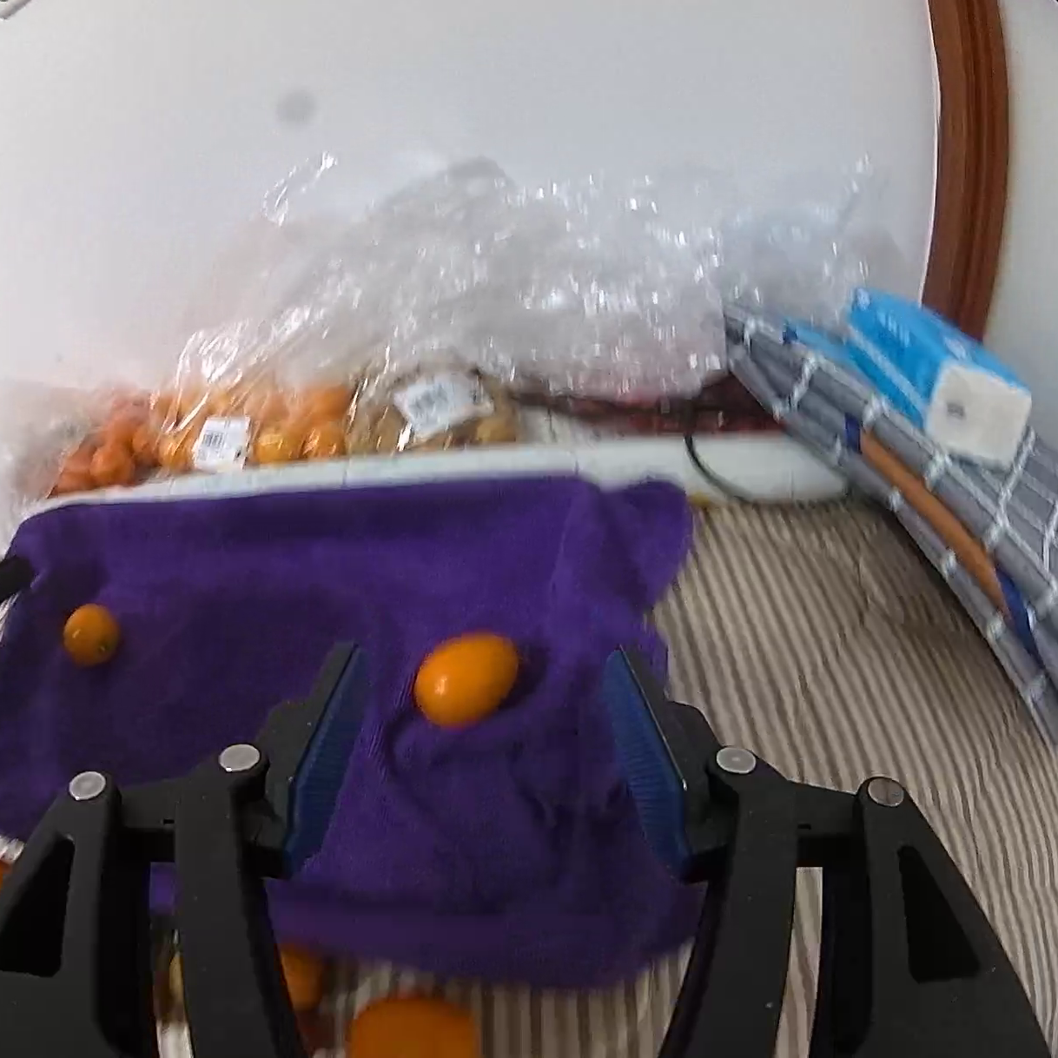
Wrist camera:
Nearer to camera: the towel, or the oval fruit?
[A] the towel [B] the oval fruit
[B]
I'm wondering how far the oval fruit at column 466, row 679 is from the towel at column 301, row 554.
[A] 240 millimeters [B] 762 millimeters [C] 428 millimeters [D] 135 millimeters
[D]
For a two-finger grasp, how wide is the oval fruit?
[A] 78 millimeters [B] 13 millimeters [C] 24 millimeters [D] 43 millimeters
[D]
